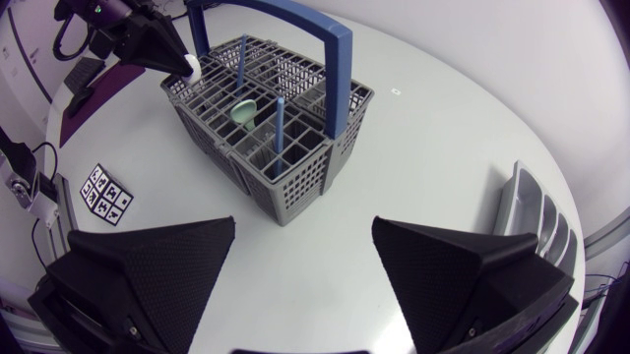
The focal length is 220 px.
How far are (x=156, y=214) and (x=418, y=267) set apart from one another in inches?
12.68

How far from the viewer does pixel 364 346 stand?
7.30 inches

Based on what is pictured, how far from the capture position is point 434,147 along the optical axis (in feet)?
1.089

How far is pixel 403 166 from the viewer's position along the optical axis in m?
0.310

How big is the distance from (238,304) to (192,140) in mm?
255

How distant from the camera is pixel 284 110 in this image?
0.197 meters

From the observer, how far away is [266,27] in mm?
552

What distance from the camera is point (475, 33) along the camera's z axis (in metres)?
0.378

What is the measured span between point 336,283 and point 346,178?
0.138 m

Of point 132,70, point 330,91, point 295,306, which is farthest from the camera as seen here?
point 132,70

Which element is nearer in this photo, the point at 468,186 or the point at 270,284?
the point at 270,284

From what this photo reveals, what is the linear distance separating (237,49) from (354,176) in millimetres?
237

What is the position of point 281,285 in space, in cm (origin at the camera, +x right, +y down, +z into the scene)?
(-2.8, 13.5, 22.6)

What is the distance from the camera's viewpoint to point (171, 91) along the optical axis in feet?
0.707

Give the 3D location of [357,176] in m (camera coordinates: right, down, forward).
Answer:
(0.071, 0.015, 0.301)

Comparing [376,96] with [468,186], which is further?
[376,96]

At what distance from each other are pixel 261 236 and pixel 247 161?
124mm

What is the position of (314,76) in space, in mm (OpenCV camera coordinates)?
(9, -96, 226)

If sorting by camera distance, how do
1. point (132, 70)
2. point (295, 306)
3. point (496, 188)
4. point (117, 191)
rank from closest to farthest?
point (295, 306) → point (117, 191) → point (496, 188) → point (132, 70)

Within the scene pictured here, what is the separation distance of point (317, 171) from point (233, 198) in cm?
13.1

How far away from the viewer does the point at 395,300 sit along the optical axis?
0.214 meters

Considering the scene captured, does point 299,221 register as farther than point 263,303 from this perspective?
Yes

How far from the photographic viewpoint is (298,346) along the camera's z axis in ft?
0.614
